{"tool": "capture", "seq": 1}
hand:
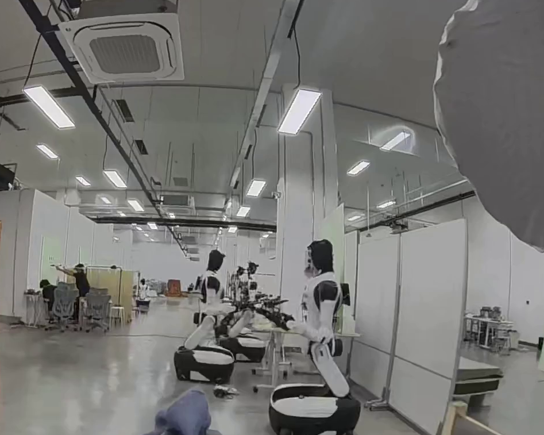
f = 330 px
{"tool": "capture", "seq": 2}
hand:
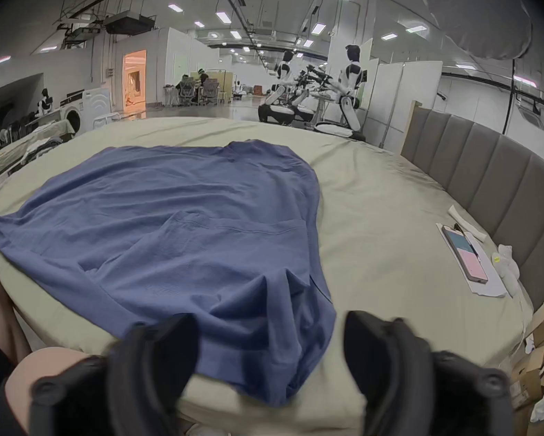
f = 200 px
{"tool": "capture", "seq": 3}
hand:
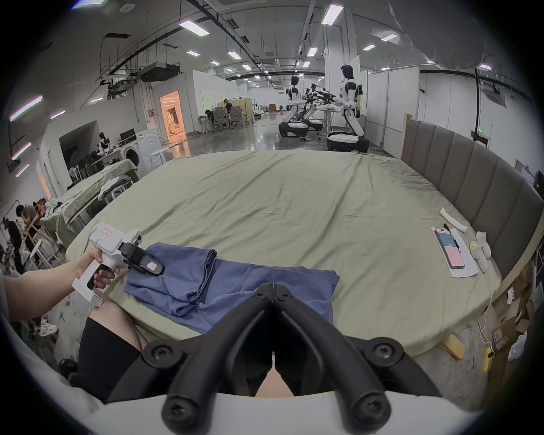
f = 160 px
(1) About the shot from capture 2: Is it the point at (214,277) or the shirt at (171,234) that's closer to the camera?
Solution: The point at (214,277)
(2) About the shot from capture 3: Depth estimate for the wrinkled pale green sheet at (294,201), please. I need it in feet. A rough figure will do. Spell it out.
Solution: Two feet
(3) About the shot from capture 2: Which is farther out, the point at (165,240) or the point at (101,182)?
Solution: The point at (101,182)
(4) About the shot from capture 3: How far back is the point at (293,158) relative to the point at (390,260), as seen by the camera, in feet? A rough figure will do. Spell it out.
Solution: Two feet
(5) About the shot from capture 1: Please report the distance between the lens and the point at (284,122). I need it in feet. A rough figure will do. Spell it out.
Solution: Fifteen feet
